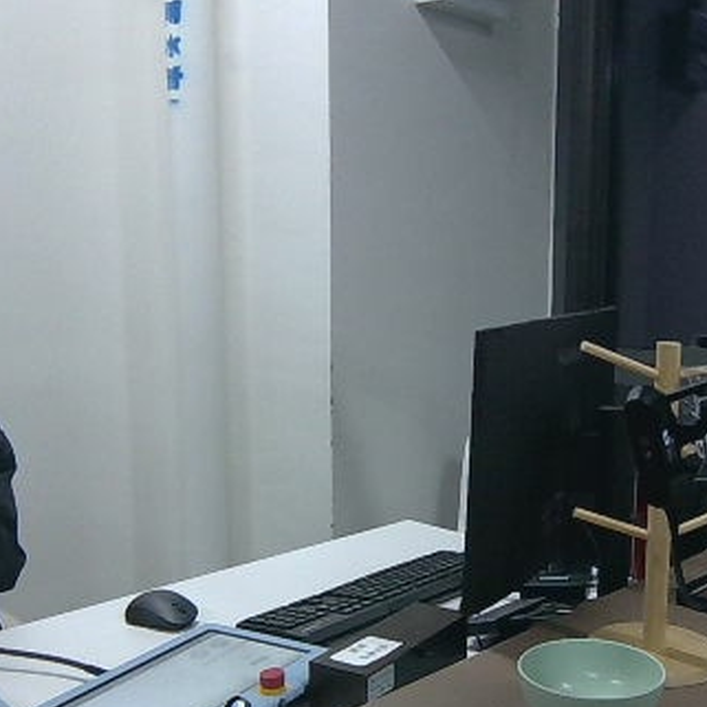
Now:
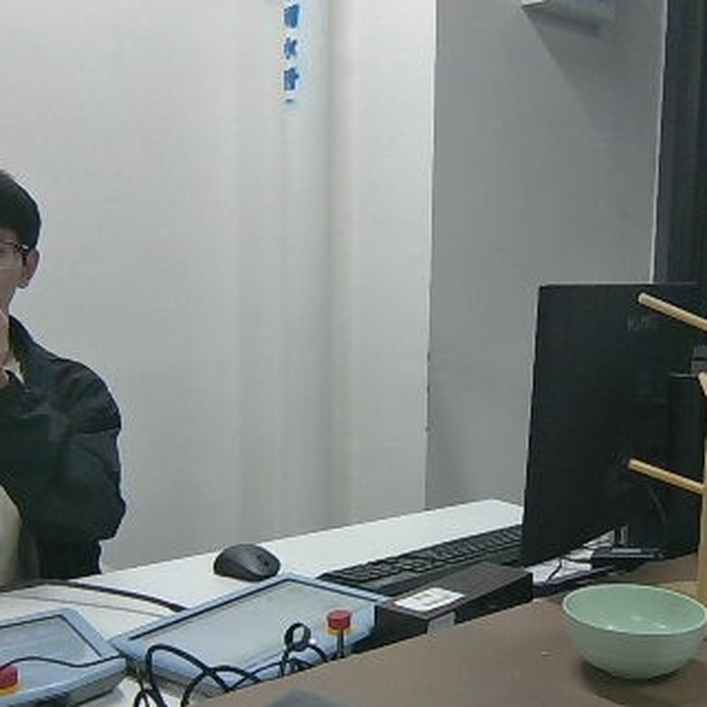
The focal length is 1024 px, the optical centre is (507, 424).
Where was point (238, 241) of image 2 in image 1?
[123, 248]
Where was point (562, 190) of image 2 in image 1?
[461, 192]
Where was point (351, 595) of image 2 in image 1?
[279, 646]
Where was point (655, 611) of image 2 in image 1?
[609, 668]
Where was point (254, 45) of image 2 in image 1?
[133, 41]
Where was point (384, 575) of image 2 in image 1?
[310, 619]
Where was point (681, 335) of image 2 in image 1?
[608, 365]
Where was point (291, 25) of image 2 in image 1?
[174, 21]
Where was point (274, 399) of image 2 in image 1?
[167, 413]
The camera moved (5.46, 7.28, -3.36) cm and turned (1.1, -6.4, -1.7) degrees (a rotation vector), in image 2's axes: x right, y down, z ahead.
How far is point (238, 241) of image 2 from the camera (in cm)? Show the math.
Match in image 1: (123, 248)
Lens distortion: small
Without the rotation = (123, 248) rotated by (-1.1, 6.4, 1.7) degrees = (255, 265)
Disparity in y = 265 - 241 = 24 px
Pixels from centre = 265 - 424 = -159 px
Depth = (focal length · move down - pixels from centre · move ahead) / disparity = (1024 · 7.28 - (-159) · (-3.36)) / 24 = (7454.72 - 534.24) / 24 = 6920.48 / 24 = 288.4 cm
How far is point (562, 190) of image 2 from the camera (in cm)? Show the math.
Match in image 1: (461, 192)
Lens distortion: small
Without the rotation = (461, 192) rotated by (-1.1, 6.4, 1.7) degrees = (582, 213)
Disparity in y = 213 - 190 = 23 px
Pixels from centre = 213 - 424 = -211 px
Depth = (focal length · move down - pixels from centre · move ahead) / disparity = (1024 · 7.28 - (-211) · (-3.36)) / 23 = (7454.72 - 708.96) / 23 = 6745.76 / 23 = 293.3 cm
